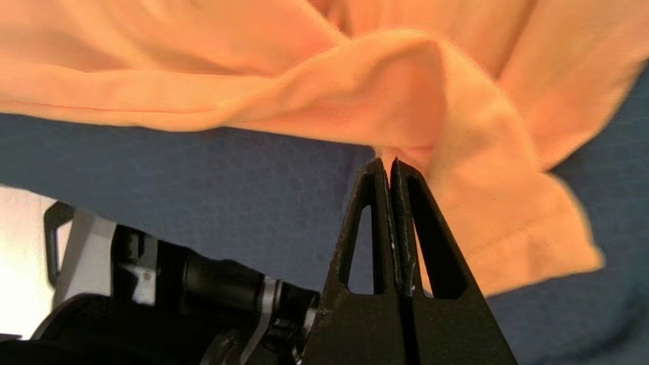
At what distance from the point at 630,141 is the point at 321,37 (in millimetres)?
117

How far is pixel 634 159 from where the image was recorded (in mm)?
139

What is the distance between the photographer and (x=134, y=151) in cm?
18.3

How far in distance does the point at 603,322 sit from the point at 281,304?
23.33 inches

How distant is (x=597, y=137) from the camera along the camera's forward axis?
141mm

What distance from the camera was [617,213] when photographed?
0.14 metres

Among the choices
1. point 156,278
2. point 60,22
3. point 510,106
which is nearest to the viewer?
point 510,106

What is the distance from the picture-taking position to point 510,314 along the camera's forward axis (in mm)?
188

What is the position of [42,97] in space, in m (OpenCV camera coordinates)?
(-0.113, -0.034, 0.168)

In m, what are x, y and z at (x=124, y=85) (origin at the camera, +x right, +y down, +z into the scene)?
(-0.074, -0.036, 0.155)

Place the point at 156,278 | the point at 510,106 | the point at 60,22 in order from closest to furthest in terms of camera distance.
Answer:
the point at 510,106 < the point at 60,22 < the point at 156,278

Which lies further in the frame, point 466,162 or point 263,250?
point 263,250

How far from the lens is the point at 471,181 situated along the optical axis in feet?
0.41

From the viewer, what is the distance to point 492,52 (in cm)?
13.0

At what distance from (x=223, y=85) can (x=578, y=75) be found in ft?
0.39

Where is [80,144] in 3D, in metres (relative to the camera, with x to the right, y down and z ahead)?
(-0.110, -0.017, 0.189)

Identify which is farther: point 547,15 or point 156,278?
point 156,278

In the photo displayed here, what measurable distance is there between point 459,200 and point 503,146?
0.074 feet

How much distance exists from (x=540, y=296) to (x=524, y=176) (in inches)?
3.29

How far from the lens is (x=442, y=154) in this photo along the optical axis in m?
0.12

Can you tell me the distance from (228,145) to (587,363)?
0.671 ft

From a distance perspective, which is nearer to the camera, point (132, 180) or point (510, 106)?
point (510, 106)

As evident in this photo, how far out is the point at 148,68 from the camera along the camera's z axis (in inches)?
6.12
